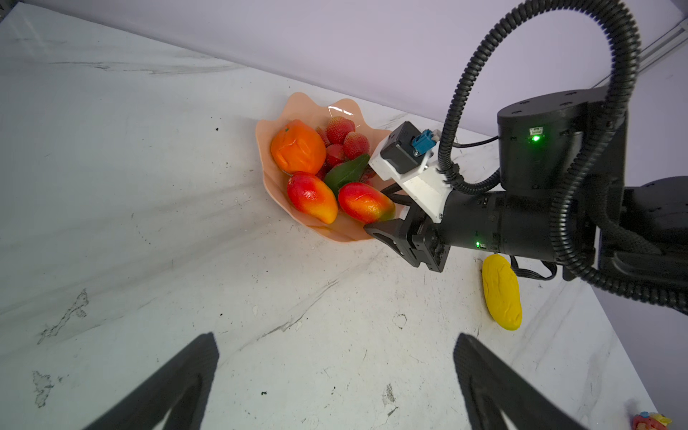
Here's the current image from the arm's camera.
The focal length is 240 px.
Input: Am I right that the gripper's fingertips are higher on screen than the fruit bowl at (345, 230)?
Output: No
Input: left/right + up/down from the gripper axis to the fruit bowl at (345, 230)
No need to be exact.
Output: Right: 1 centimeter; down: 9 centimeters
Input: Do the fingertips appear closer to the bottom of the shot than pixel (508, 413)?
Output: No
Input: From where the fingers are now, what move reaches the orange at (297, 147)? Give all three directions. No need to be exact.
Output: Left: 5 centimeters; up: 2 centimeters; forward: 25 centimeters
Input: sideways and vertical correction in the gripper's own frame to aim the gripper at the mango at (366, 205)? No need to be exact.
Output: Right: 4 centimeters; down: 4 centimeters
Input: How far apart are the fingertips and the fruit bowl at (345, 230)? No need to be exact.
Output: 25 centimeters
